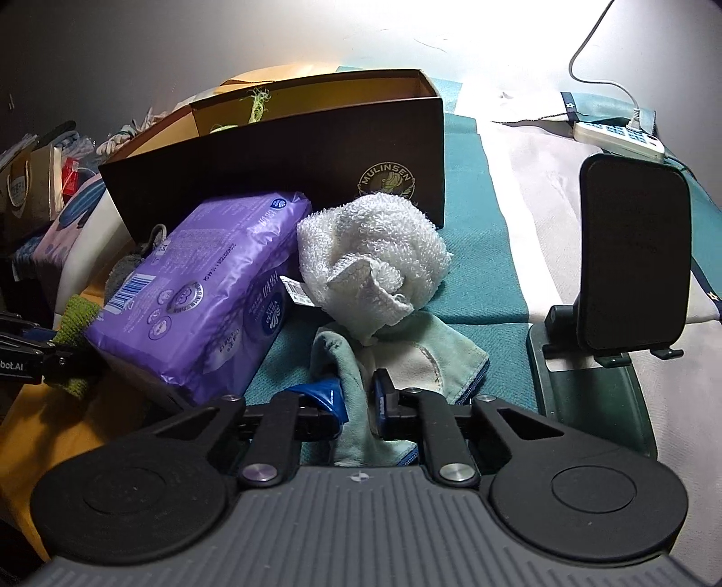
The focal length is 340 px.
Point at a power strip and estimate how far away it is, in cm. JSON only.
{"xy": [625, 141], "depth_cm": 36.3}
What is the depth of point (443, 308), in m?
0.213
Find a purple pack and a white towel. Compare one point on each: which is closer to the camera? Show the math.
Purple pack: pixel (189, 328), depth ≈ 14.2 cm
White towel: pixel (374, 262), depth ≈ 16.2 cm
Compare the depths: 14.2 < 16.2
Answer: purple pack
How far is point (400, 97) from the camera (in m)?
0.369
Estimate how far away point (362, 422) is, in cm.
12.0
